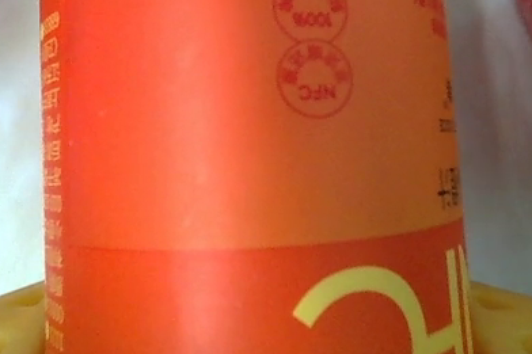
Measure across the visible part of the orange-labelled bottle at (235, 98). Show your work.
True size ≈ 5.3 cm
Edges: (44, 101), (452, 95)
Apparent size = √((452 − 44)² + (101 − 95)²) = 408 px
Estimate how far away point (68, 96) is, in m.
0.06
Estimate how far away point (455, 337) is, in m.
0.06
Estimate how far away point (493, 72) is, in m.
0.12
